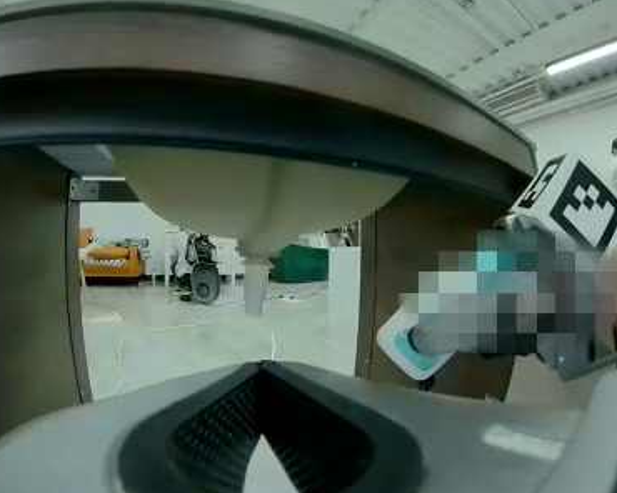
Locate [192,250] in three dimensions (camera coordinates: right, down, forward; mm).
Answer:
(-1208, 48, 2448)

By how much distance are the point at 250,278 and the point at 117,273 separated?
317.8 cm

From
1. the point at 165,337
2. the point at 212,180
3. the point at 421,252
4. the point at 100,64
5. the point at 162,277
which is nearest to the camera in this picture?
the point at 100,64

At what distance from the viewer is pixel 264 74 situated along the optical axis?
5.25 inches

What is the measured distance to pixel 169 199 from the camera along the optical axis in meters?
0.260

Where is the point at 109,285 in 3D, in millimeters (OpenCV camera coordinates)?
(-2591, 547, 2642)

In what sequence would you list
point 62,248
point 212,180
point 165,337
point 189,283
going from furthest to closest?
point 189,283
point 165,337
point 62,248
point 212,180

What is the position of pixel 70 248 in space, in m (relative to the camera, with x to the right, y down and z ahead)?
(-0.473, 0.008, 0.367)

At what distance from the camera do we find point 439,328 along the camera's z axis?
19.2 cm

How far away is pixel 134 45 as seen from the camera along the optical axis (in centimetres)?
9.6

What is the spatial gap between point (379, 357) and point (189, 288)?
7.371 ft

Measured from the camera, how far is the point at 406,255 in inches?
24.99

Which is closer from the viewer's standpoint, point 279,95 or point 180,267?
point 279,95

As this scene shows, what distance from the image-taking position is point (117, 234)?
3.137m

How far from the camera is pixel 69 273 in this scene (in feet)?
1.180

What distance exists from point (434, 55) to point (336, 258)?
9.770 ft

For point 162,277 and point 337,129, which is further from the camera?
point 162,277

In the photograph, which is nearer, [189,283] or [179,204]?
[179,204]

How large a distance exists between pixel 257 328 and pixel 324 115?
67.85 inches

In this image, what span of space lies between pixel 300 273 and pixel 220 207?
355.9cm

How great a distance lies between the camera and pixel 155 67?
0.343 ft

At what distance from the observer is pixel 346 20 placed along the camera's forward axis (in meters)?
2.152

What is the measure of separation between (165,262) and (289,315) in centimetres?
204.8
